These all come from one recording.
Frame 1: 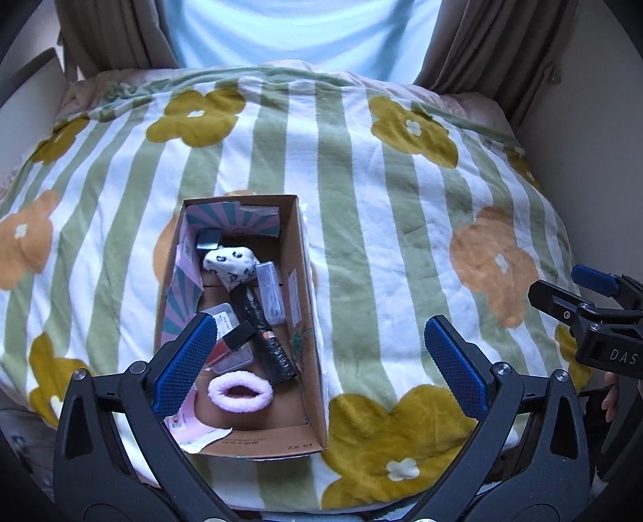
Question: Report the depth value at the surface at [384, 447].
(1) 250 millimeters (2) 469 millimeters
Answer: 1

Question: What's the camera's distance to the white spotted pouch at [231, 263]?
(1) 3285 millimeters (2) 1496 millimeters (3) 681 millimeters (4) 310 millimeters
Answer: 4

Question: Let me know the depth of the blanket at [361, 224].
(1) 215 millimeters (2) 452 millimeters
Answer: 2

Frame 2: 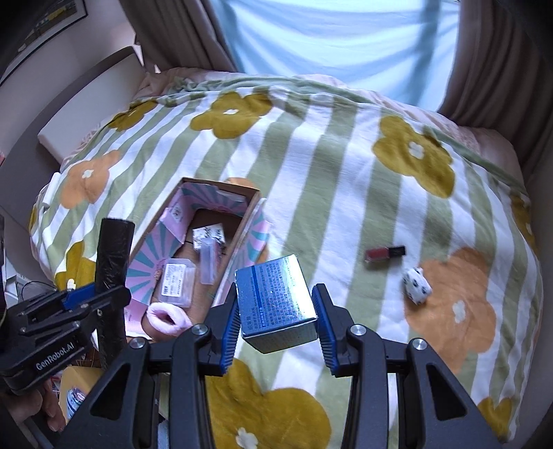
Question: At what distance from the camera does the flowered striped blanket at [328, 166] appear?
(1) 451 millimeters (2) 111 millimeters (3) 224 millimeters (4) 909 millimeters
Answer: 1

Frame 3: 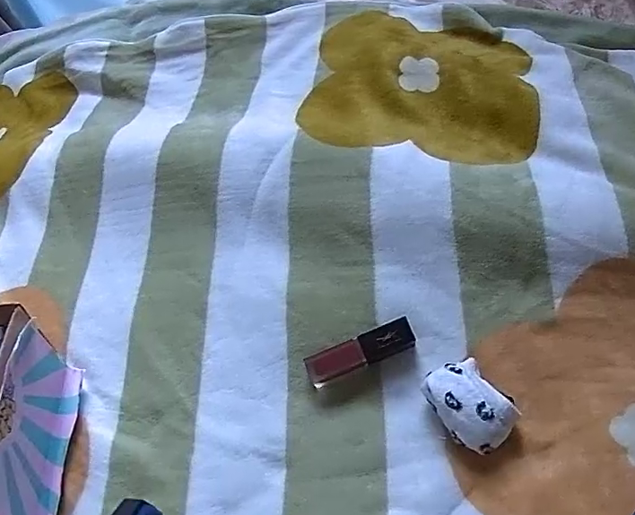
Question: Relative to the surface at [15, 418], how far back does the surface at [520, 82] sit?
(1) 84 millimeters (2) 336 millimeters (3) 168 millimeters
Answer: 3

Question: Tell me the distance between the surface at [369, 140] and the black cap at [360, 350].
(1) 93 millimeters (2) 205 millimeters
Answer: 2

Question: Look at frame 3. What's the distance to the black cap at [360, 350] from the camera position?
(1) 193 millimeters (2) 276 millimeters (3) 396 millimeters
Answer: 3

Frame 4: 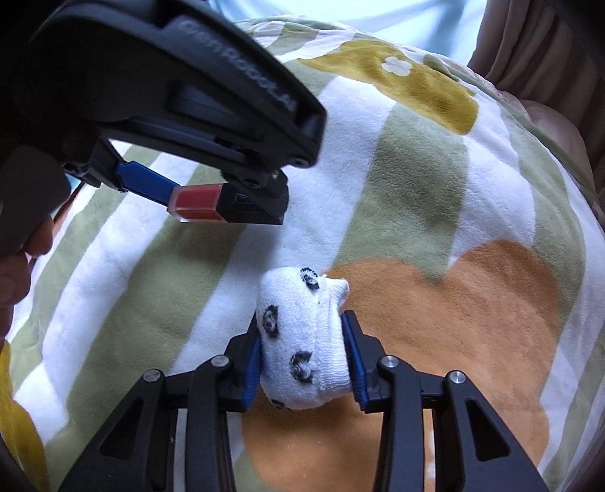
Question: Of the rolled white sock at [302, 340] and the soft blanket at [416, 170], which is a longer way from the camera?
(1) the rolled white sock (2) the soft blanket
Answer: 2

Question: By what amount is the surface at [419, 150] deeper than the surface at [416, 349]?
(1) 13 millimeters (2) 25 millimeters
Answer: 2

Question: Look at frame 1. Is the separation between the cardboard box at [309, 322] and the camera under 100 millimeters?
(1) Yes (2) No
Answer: 2

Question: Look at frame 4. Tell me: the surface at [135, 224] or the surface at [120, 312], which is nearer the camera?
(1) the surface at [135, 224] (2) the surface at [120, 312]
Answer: 2

